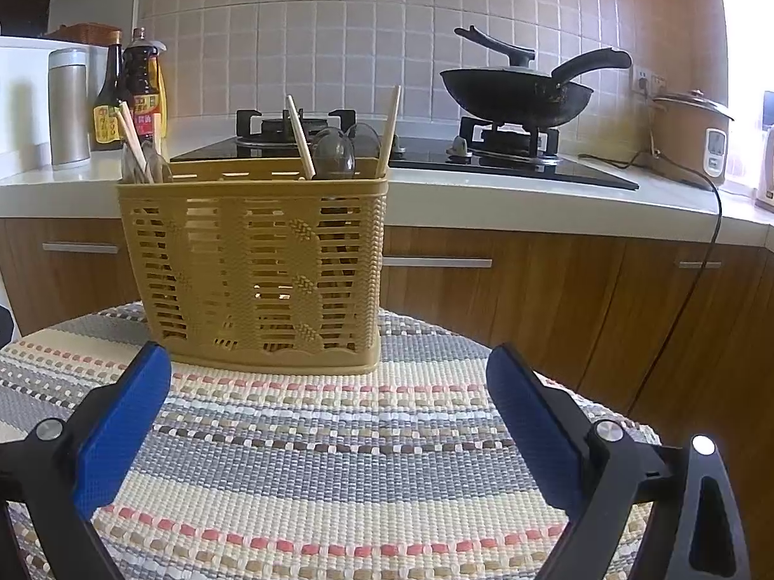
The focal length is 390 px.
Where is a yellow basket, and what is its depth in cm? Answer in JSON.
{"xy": [257, 266], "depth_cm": 25.1}
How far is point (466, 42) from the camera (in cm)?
88.7
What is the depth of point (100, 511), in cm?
15.4
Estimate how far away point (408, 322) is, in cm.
34.2
